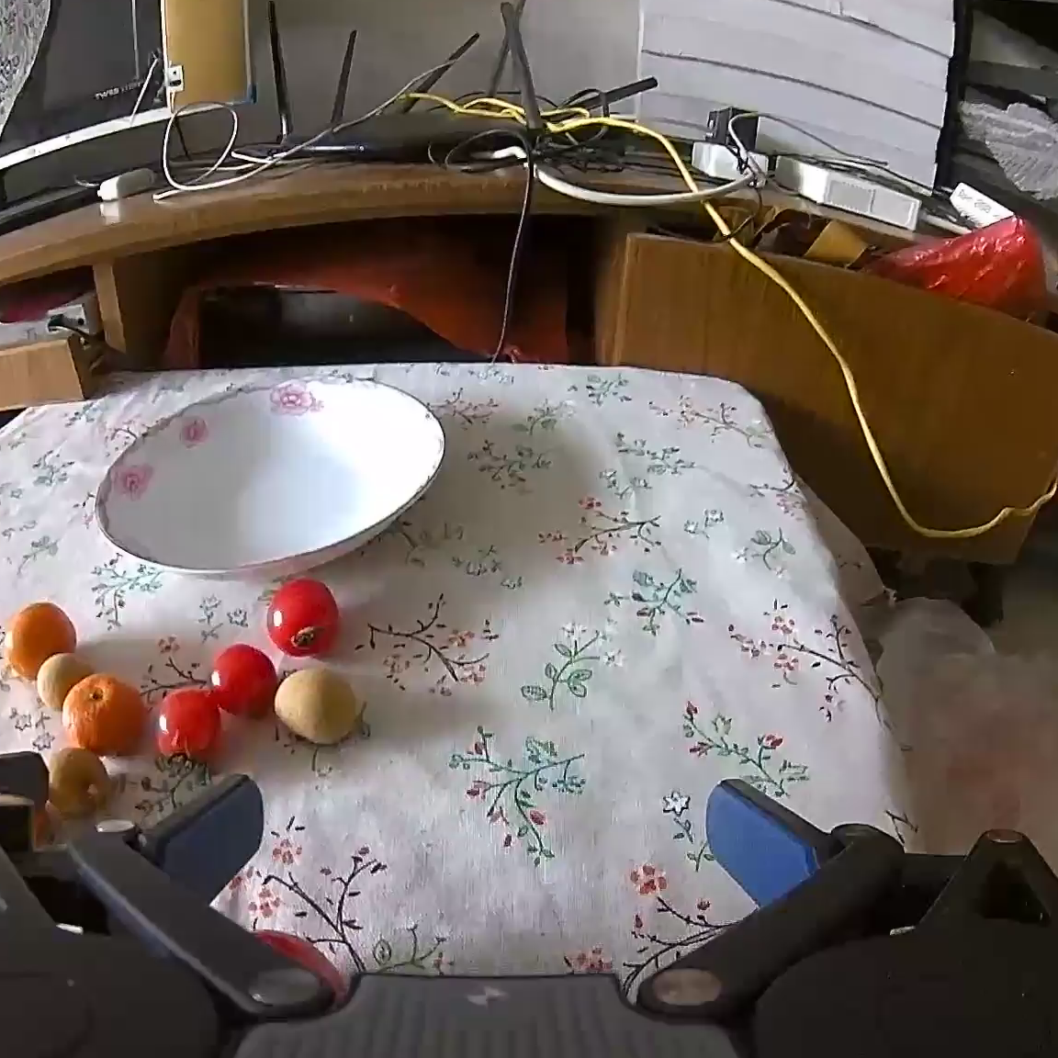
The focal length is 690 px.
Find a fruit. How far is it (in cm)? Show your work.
Position in the image: (319, 706)
Opposite edges: (288, 675), (350, 736)
Apparent size = sqrt((350 - 288)^2 + (736 - 675)^2) = 87 px
Physical size ≈ 3.2 cm
Distance from the camera = focal length * physical size / apparent size = 690 * 3.2 / 87 = 25.4 cm
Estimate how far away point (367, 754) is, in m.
0.247
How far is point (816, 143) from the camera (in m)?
0.497
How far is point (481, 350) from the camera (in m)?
0.538
